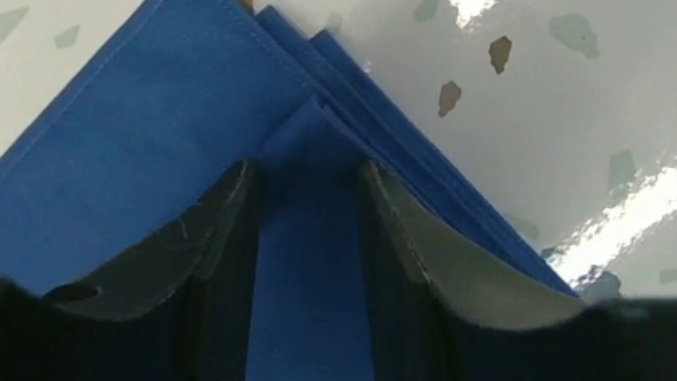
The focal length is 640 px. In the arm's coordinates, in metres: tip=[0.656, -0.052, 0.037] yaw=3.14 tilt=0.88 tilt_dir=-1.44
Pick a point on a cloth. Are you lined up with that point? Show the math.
Cloth: at (201, 86)
Where the gripper would land if lowered vertically: (310, 174)
Offset right in the image ≈ -0.028 m
Offset up in the image ≈ 0.022 m
Image right, in the arm's axes = (cos(yaw), sin(yaw)) = (cos(3.14), sin(3.14)) = (-1.000, 0.002)
Image up, in the arm's axes = (-sin(yaw), cos(yaw)) = (-0.002, -1.000)
Move = offset right * image right + offset up * image up = -0.028 * (-1.000, 0.002) + 0.022 * (-0.002, -1.000) = (0.028, -0.022) m
New position = tip + move = (0.656, -0.052) + (0.028, -0.022) = (0.684, -0.074) m
Distance to move = sqrt(0.028^2 + (-0.022)^2) = 0.036 m
Lined up (within 0.02 m)? 0.036 >= 0.02, so no
